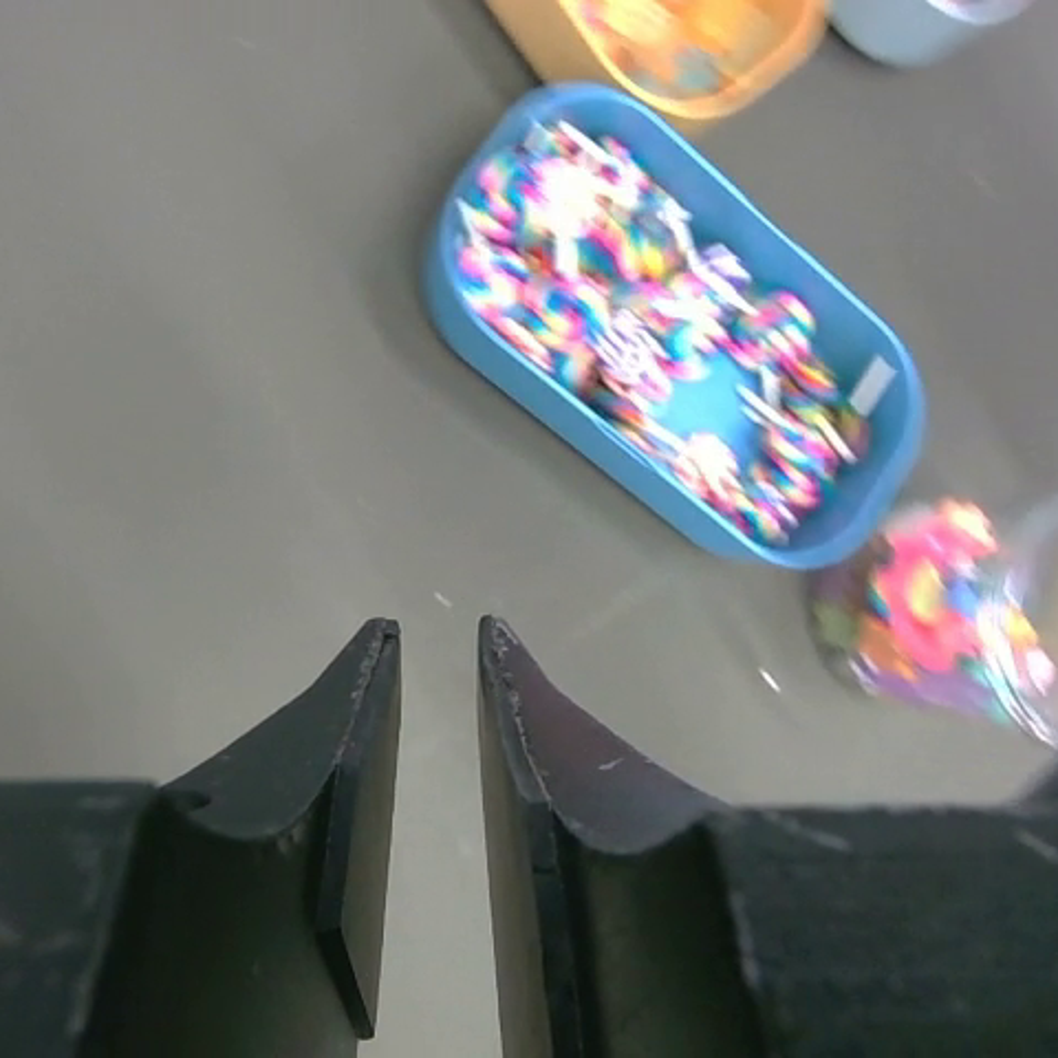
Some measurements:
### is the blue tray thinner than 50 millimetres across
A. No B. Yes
A.

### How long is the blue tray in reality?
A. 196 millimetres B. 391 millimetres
A.

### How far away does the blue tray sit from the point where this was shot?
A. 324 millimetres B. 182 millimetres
A.

